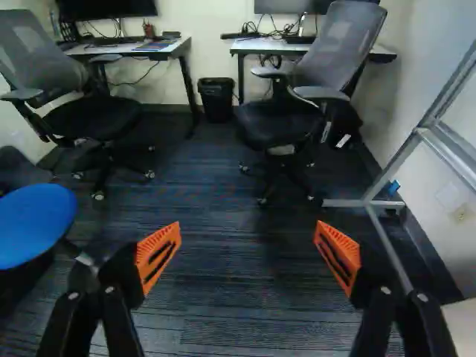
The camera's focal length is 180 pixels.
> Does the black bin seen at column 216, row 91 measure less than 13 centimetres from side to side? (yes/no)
no
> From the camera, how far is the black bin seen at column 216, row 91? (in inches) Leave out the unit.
70.3
